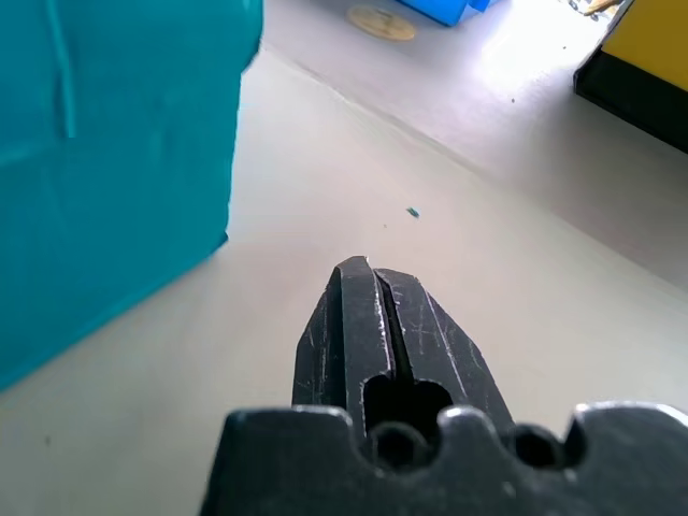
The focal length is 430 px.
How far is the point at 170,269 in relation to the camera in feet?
0.41

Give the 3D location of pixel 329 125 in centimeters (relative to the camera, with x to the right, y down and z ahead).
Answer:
(-0.4, -6.4, 20.6)

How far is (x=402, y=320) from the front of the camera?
7.3cm

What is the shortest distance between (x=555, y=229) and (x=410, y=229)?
0.08 meters

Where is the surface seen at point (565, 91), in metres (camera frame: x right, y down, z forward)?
(0.164, -0.119, 0.302)

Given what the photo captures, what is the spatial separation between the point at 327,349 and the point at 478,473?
0.093 ft

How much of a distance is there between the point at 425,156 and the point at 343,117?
0.04m

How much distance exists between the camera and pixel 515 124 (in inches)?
10.05

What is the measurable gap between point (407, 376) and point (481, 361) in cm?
1.3

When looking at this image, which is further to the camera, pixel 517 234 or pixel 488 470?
pixel 517 234

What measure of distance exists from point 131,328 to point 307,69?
0.18m

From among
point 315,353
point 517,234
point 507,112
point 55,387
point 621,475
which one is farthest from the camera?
point 507,112

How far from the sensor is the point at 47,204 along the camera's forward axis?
0.264 ft

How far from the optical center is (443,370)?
0.212 ft

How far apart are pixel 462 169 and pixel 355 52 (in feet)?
0.36

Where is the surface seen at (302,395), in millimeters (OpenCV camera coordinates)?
(-5, 21, 65)

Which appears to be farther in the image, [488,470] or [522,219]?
[522,219]

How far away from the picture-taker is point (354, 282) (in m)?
0.08

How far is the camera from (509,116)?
0.26 metres

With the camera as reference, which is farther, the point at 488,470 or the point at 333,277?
the point at 333,277

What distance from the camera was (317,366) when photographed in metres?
0.07

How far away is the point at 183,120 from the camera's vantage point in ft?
0.31

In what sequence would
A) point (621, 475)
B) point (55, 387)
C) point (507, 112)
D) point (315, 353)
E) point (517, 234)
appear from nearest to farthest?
point (621, 475) < point (315, 353) < point (55, 387) < point (517, 234) < point (507, 112)
